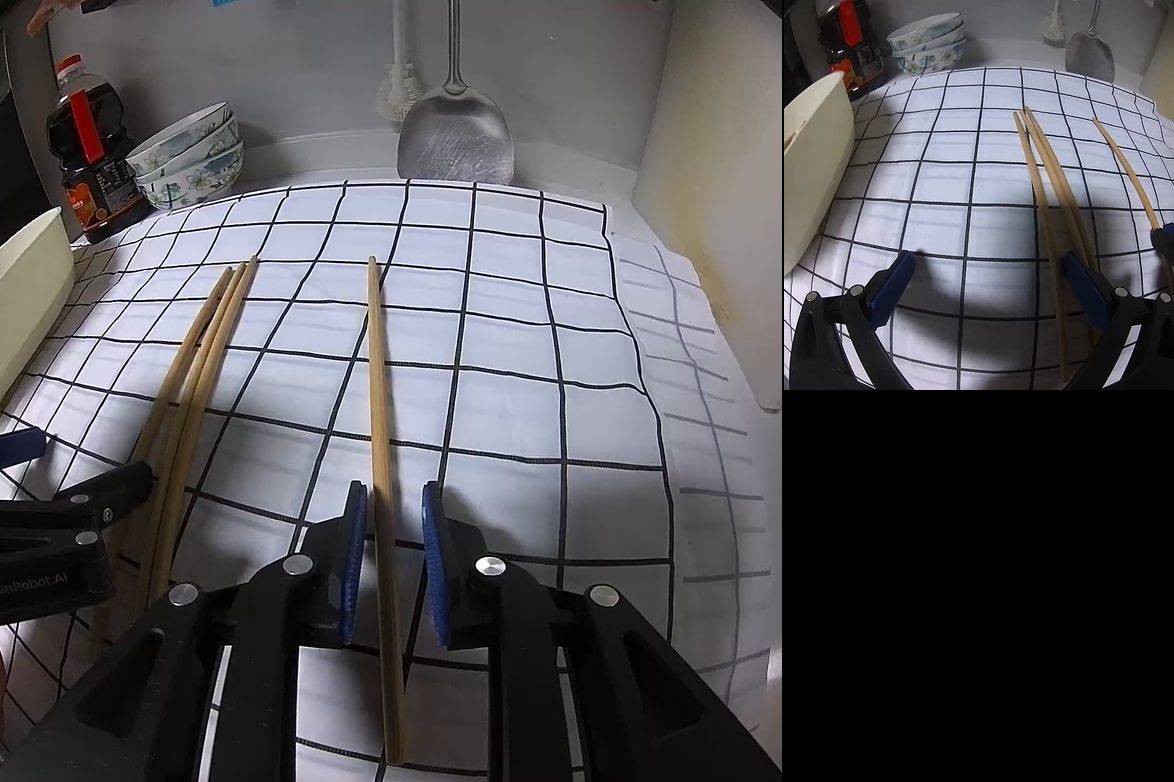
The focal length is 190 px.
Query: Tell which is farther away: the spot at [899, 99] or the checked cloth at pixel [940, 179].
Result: the spot at [899, 99]
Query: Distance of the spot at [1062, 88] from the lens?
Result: 8 inches
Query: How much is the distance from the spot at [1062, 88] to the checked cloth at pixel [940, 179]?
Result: 8 inches
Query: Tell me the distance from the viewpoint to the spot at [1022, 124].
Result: 7 inches
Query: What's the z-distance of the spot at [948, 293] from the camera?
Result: 4 inches
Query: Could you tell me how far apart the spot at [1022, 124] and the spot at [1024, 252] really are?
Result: 5 inches
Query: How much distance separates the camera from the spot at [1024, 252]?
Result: 4 inches
